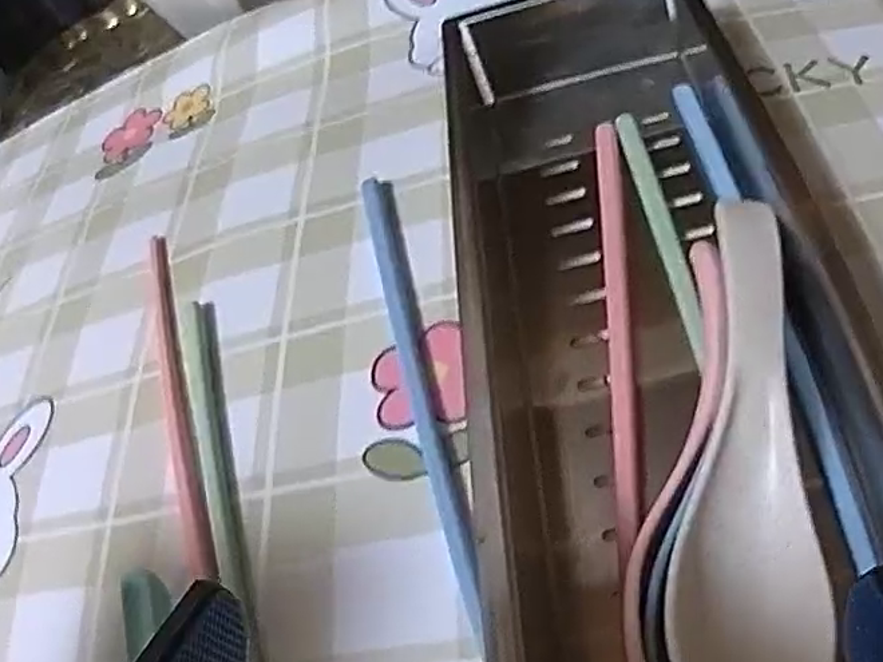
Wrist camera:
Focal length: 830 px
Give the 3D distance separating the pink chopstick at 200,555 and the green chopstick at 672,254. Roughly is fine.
172 mm
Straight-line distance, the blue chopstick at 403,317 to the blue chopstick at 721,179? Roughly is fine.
113 mm
